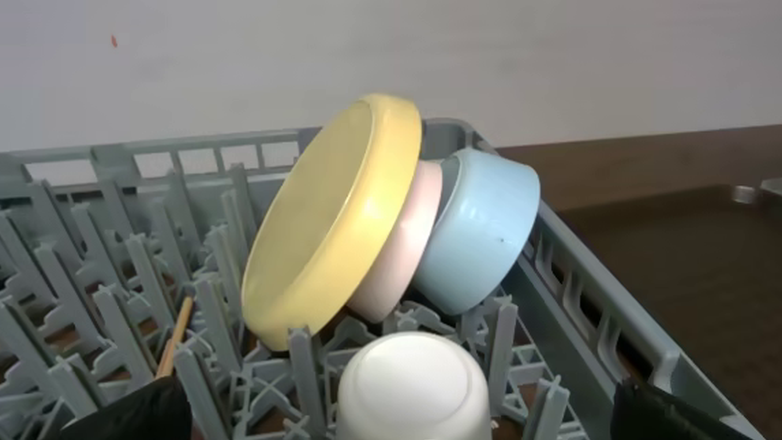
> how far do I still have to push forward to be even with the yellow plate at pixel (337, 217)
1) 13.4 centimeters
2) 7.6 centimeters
1
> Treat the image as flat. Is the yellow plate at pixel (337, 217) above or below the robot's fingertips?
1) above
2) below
1
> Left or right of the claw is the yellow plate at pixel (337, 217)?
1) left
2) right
1
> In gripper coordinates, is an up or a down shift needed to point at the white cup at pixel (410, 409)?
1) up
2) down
2
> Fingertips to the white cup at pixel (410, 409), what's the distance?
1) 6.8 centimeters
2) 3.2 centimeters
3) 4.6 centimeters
1
